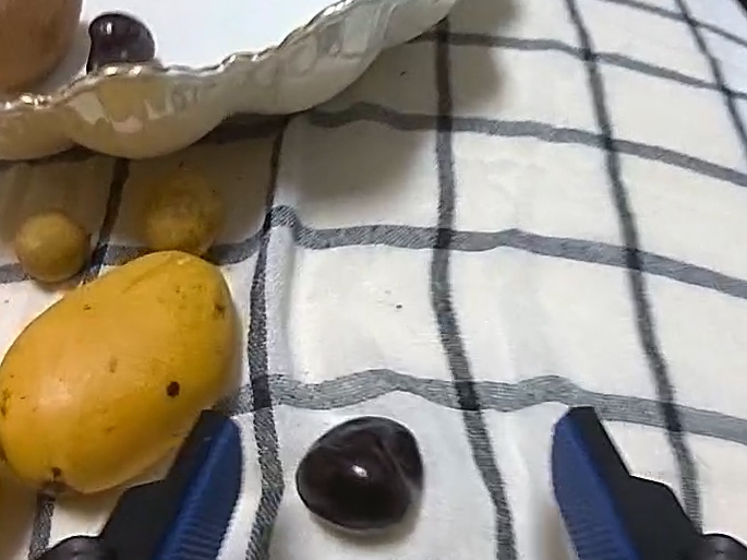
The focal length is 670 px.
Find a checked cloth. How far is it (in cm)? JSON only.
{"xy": [557, 200], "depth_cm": 22.1}
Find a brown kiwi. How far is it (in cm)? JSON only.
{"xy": [12, 18], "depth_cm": 20.7}
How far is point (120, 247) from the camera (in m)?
0.203
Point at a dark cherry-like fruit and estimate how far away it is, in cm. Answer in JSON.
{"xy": [358, 476], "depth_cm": 14.1}
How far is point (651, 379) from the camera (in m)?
0.180
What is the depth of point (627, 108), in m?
0.252
